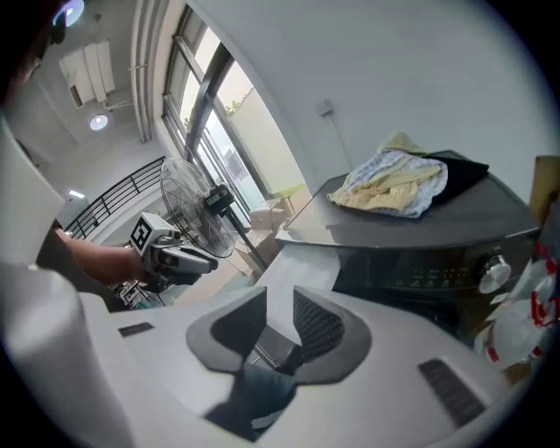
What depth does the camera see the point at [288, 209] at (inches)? about 60.4 in
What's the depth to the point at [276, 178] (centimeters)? about 171.8 cm
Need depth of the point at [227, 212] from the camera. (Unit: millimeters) about 898 mm
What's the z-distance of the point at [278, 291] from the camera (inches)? about 10.9 in
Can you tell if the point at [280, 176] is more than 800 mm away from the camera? yes
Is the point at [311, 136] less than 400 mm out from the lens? no
